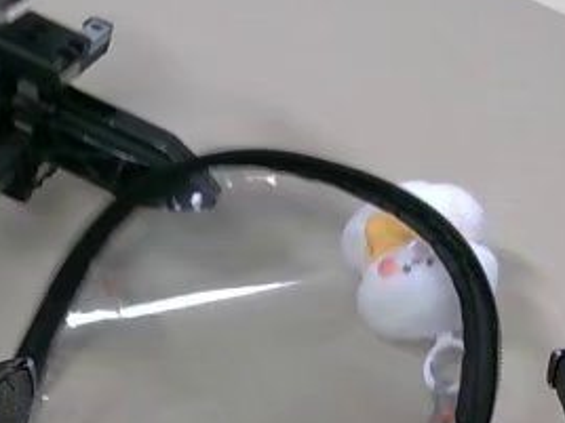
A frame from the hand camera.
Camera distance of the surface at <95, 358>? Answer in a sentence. From the viewpoint of this photo, the surface at <95, 358> is 31.3 cm away.
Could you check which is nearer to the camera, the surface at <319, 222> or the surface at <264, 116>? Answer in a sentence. Between the surface at <319, 222> and the surface at <264, 116>, the one that comes first in depth is the surface at <319, 222>.
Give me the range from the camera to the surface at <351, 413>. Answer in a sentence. In this image, the depth of the surface at <351, 413> is roughly 29.5 cm.
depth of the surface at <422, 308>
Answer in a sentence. The camera is separated from the surface at <422, 308> by 30.8 cm.
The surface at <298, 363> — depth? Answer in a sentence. Judging by eye, the surface at <298, 363> is 31.1 cm from the camera.
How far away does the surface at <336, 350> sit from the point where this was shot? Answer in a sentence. Along the camera's viewing axis, the surface at <336, 350> is 31.5 cm out.
